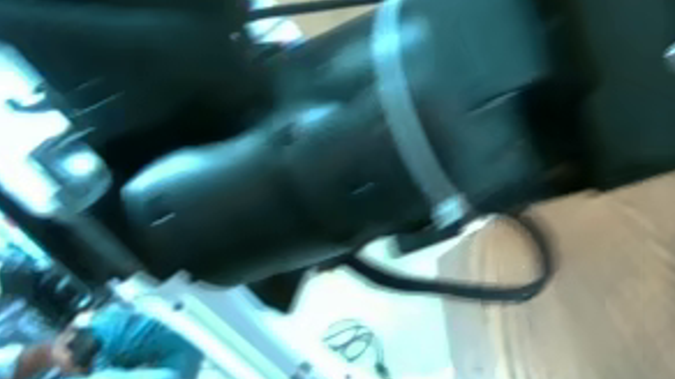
Prompt: Distance from camera to the spot at (158, 345) minus distance to the spot at (119, 181): what is it? Answer in a sentence.
Response: It's 1746 millimetres farther away.

Prompt: Distance from camera to the spot at (15, 199) minus distance to the spot at (357, 174): what is it? Answer in a sentence.
Response: It's 273 millimetres farther away.

Prompt: Distance from camera to the spot at (322, 220) minus distance to the spot at (673, 65): what is it? Answer in a sentence.
Response: It's 49 millimetres farther away.

Prompt: Guess how far the spot at (190, 5) is from the lens. Tell me briefly.
Response: Maybe 174 millimetres.

Prompt: Calculate the distance from the spot at (357, 174) to the spot at (119, 181). Tell me briefly.
Response: Close to 75 millimetres.

